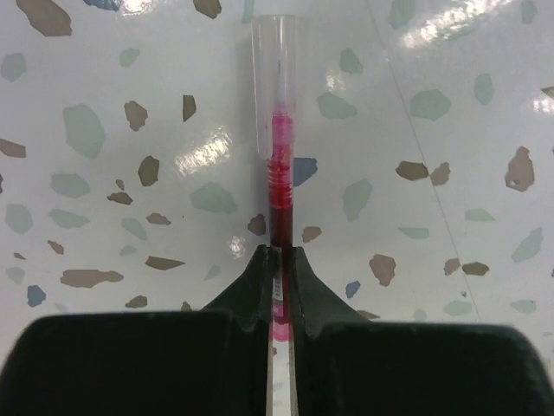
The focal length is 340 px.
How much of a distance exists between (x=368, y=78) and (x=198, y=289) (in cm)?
12.4

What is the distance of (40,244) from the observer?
0.157 meters

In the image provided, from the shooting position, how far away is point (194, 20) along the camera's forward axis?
11.3cm

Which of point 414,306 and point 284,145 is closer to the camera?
point 284,145

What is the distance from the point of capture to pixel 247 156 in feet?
0.451

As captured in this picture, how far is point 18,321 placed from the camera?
0.181 m

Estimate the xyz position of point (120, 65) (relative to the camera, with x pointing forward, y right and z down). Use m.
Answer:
(0.120, -0.058, -0.053)

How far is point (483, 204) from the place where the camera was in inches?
5.89

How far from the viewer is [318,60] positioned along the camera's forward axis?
0.394ft

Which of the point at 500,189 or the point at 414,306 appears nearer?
the point at 500,189

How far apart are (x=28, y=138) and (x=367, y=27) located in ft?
0.440

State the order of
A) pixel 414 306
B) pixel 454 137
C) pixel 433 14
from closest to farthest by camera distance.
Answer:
pixel 433 14 < pixel 454 137 < pixel 414 306

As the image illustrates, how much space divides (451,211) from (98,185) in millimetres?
154

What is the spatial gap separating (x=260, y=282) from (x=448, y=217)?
0.098 meters

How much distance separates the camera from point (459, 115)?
0.130 meters

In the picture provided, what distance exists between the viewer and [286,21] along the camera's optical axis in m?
0.112

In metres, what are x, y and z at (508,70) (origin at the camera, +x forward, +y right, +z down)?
(0.122, 0.082, -0.052)

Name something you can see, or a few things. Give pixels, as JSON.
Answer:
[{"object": "thin pink clear-capped pen", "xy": [279, 165]}]
